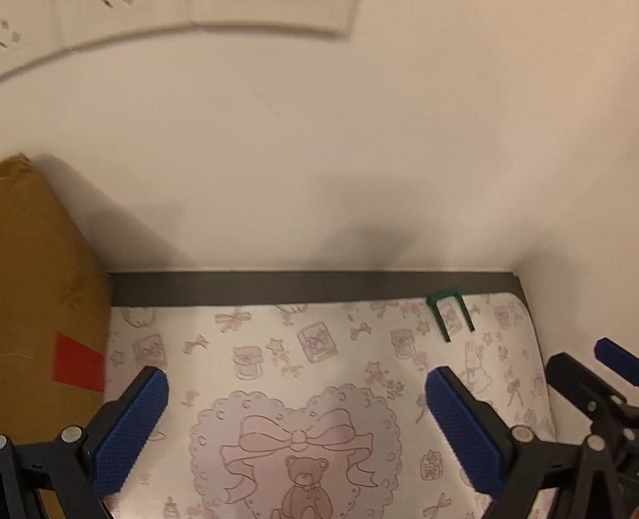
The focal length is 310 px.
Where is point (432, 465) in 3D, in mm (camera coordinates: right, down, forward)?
(140, 237, 285)

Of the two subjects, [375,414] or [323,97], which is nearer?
[323,97]

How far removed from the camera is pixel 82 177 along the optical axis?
0.594ft

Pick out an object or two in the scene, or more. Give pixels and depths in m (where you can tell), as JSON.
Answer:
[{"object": "pink patterned mat", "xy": [340, 338], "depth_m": 0.344}, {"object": "brown cardboard box", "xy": [5, 298]}]

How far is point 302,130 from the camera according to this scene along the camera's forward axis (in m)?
0.198

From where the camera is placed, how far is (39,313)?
160mm

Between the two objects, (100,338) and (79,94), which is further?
(100,338)

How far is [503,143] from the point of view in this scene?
0.712 feet

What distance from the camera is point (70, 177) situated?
0.581 ft

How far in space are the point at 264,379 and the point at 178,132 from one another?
24.9 cm

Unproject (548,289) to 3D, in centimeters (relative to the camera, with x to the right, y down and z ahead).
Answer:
(36.8, 3.9, 38.8)

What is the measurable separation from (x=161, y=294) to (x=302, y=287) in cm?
16.9

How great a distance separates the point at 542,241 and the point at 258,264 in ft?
1.377

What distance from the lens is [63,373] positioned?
176 mm

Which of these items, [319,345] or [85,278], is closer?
[85,278]

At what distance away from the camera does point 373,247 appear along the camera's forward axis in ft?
1.134

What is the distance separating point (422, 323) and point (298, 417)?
0.640ft

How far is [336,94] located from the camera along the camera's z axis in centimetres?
17.6
